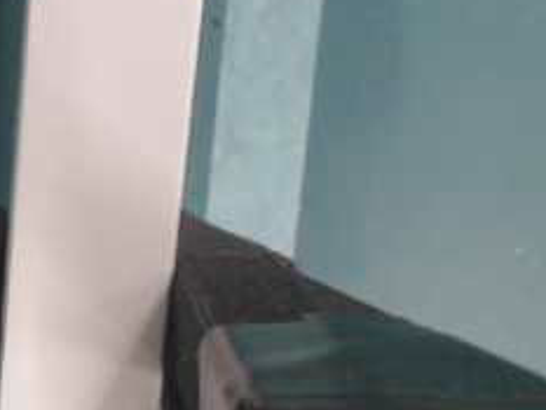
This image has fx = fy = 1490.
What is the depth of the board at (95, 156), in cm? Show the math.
Real span ≈ 1.4 cm
Edge pixels: (17, 150), (185, 163)
Span in pixels = √((185 − 17)² + (163 − 150)²) = 169 px
Distance = focal length × real span / span in pixels = 1490 × 1.4 / 169 = 12.3 cm
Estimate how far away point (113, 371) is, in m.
0.126
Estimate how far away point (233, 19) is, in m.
0.159
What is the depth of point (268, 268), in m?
0.123
